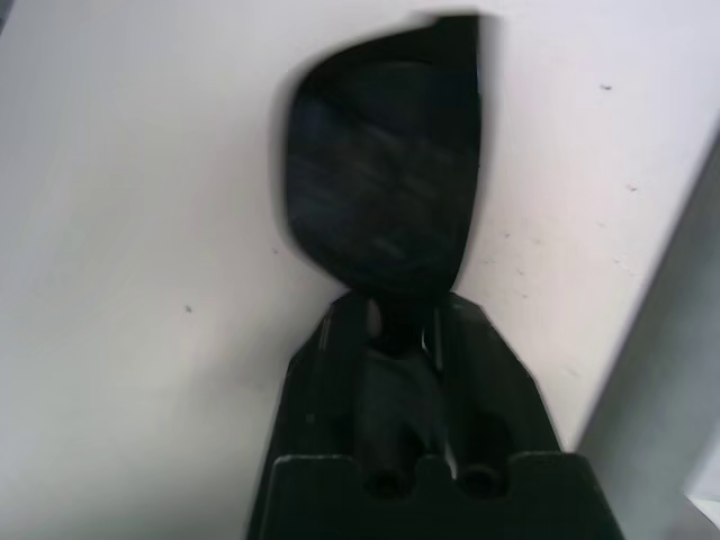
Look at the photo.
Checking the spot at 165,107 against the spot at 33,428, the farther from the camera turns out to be the spot at 33,428.
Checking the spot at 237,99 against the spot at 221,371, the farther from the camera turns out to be the spot at 221,371.
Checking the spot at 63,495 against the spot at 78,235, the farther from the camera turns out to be the spot at 63,495.
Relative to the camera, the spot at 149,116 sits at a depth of four inches.
